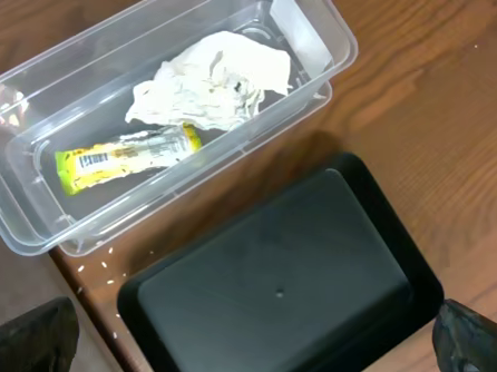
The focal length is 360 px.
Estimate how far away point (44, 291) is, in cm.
35.1
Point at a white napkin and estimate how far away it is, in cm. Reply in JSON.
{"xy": [215, 78], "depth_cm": 37.1}
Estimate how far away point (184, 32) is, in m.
0.365
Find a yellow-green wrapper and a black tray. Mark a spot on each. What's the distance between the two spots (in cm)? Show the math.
Yellow-green wrapper: pixel (126, 157), depth ≈ 34.6 cm
Black tray: pixel (276, 280), depth ≈ 37.4 cm
Offset across the image ≈ 19.1 cm
Depth offset = 37.4 - 34.6 = 2.8 cm
Straight-line distance = √(offset across the image² + depth offset²) = √(19.1² + 2.8²) = 19.3 cm
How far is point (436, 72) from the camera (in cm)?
42.4
